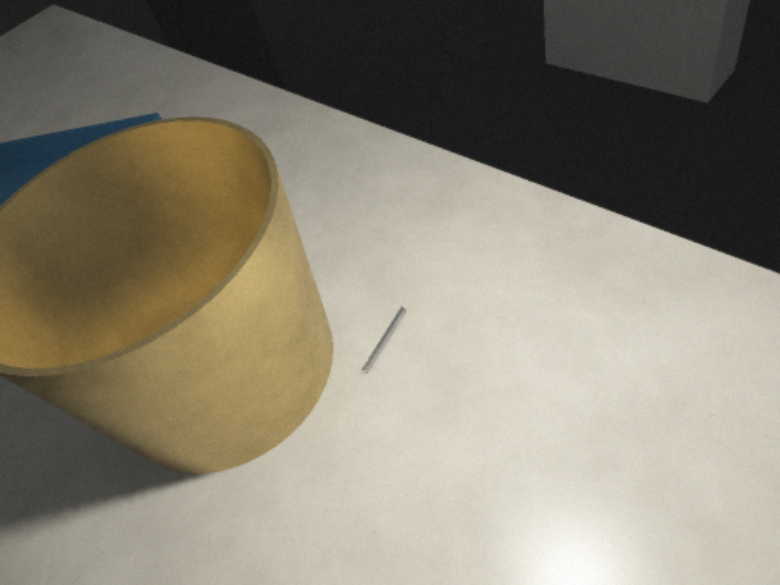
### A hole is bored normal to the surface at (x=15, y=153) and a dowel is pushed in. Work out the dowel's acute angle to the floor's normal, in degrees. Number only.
90

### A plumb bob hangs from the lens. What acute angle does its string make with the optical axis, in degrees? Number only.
41

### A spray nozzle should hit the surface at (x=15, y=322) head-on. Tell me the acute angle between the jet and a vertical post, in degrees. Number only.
84

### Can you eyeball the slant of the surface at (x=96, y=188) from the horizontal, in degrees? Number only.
85

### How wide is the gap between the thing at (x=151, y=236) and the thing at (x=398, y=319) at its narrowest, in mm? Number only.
25

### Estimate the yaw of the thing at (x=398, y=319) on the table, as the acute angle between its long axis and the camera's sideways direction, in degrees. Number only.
60

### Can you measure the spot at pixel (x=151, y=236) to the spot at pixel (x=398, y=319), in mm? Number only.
209

